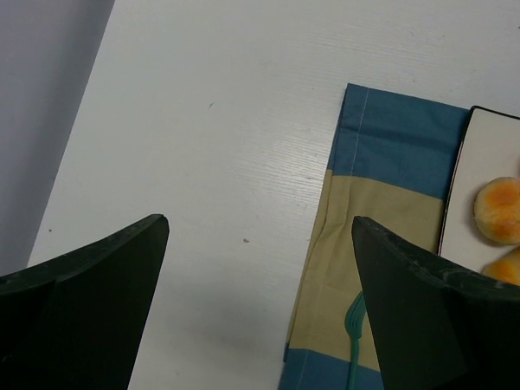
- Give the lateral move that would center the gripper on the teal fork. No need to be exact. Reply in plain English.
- 10 cm right.
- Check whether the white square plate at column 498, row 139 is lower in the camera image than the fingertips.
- No.
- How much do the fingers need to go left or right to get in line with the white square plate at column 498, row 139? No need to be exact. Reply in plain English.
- Close to 25 cm right.
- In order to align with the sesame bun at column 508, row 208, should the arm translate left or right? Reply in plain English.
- Right!
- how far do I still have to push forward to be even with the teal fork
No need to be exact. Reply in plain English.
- Roughly 4 cm.
